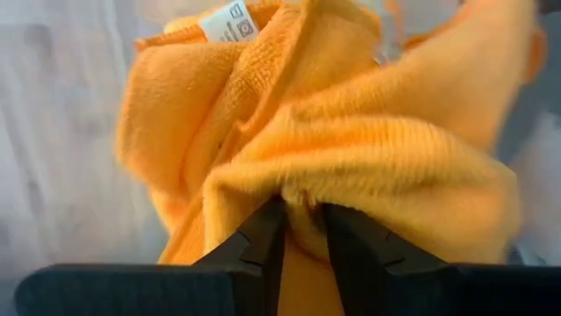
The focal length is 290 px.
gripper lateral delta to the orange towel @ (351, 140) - right 1.2 cm
